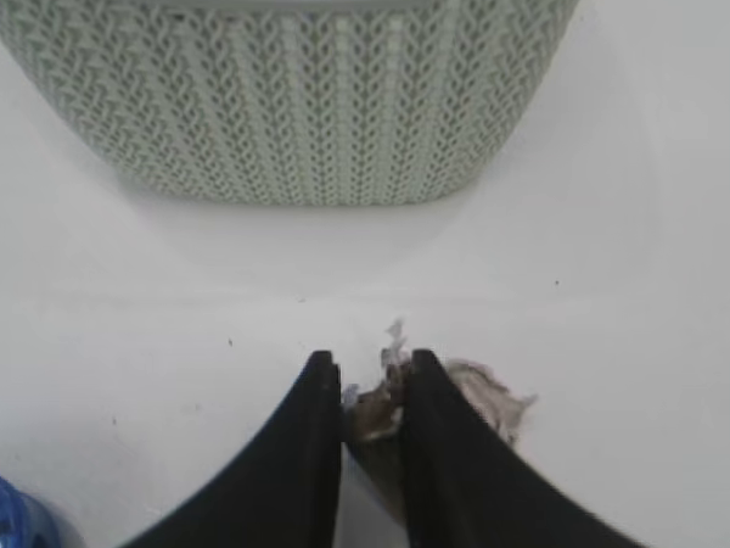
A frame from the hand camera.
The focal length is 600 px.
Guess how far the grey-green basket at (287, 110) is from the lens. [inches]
5.4 inches

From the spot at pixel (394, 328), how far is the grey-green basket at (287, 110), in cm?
6.2 centimetres

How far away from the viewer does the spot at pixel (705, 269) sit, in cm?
16.9 centimetres

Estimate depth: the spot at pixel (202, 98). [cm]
13.6 centimetres

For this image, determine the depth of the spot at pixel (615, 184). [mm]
189 millimetres

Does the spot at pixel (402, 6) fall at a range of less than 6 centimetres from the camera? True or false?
false

